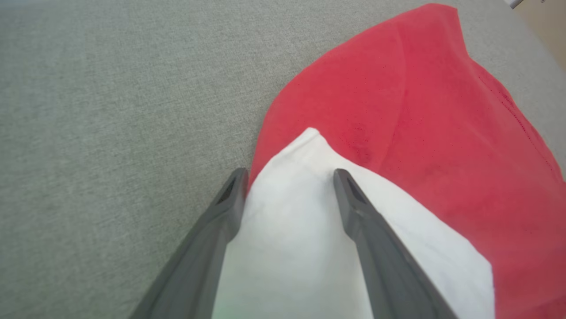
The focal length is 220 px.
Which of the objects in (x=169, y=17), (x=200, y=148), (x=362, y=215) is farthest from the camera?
(x=169, y=17)

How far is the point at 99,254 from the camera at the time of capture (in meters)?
0.098

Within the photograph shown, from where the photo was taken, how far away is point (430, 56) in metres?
0.181

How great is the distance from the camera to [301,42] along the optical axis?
18.7cm

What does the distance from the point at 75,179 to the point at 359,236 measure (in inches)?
5.43

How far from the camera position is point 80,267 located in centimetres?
9.5

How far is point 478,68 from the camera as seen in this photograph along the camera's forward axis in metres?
0.205

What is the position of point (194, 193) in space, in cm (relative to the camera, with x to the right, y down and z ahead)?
(-4.8, 2.2, 11.8)

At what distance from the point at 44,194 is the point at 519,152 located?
322 millimetres

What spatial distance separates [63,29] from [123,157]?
11.8cm

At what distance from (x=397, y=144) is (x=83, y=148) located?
0.609ft

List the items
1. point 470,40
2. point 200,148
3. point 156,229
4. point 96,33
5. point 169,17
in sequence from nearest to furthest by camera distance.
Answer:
point 156,229
point 200,148
point 96,33
point 169,17
point 470,40

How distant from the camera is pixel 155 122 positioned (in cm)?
12.9

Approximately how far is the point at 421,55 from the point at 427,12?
1.82 inches

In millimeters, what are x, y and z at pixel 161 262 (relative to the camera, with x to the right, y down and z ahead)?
(-58, 53, 103)

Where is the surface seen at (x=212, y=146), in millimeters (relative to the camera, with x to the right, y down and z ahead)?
(-42, -3, 131)

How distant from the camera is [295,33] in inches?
7.53

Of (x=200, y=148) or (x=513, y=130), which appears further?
(x=513, y=130)

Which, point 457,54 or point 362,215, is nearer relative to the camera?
point 362,215

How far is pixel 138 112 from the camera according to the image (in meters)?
0.129

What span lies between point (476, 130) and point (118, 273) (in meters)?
0.255

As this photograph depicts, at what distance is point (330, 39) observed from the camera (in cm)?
19.7

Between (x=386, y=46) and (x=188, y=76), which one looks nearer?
(x=188, y=76)
